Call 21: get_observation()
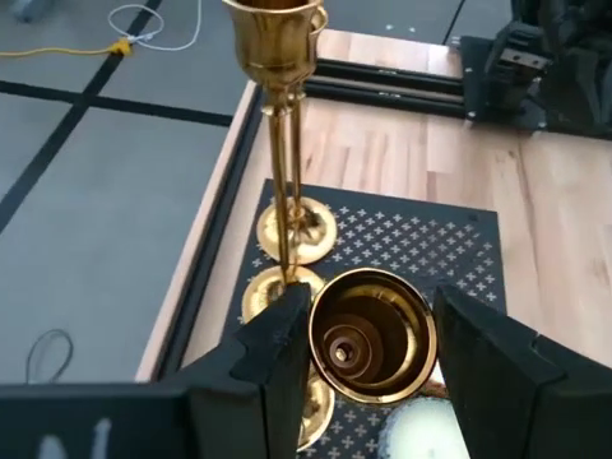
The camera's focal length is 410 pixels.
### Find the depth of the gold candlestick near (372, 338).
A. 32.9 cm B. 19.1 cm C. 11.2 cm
C

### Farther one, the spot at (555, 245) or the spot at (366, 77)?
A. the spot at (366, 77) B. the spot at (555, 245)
A

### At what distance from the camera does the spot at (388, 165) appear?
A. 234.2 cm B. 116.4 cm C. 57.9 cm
C

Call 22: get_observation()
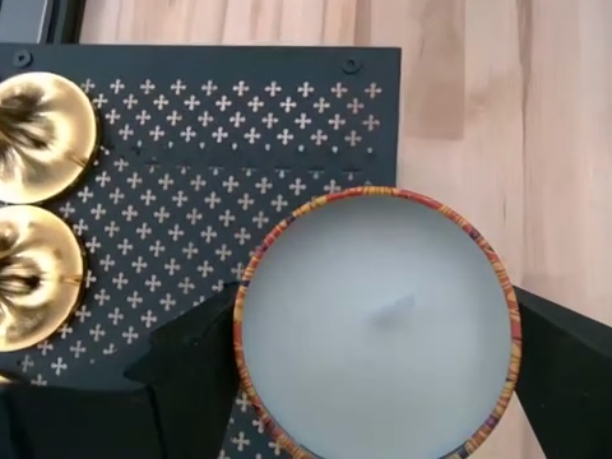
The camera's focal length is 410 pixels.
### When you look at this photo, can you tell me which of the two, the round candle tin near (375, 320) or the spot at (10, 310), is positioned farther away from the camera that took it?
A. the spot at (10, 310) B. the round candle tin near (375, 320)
A

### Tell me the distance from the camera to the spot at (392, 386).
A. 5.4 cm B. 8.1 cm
B

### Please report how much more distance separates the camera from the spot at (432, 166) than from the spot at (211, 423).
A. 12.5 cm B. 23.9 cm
B

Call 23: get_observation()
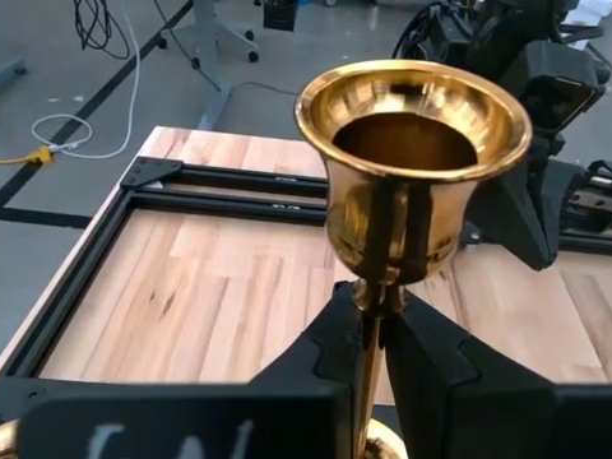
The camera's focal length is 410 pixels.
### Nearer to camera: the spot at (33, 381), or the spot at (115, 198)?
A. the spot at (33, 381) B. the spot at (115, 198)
A

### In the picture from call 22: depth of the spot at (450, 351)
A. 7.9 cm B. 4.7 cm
A

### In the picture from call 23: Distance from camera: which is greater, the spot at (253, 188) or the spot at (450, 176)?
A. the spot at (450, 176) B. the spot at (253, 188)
B

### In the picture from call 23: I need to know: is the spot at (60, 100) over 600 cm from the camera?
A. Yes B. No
B

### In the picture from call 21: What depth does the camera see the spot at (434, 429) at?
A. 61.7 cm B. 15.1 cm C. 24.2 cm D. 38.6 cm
C

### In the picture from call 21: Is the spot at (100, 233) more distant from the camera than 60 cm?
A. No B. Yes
B

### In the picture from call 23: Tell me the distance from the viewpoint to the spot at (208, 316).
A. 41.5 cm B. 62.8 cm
A

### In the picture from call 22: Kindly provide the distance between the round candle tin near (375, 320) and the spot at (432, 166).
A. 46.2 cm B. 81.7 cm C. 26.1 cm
C

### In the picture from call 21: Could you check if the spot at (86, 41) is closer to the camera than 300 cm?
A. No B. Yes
B

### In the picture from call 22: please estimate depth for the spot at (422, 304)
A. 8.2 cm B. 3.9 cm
A

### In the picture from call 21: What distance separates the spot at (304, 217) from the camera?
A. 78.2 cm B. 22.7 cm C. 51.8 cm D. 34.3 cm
D

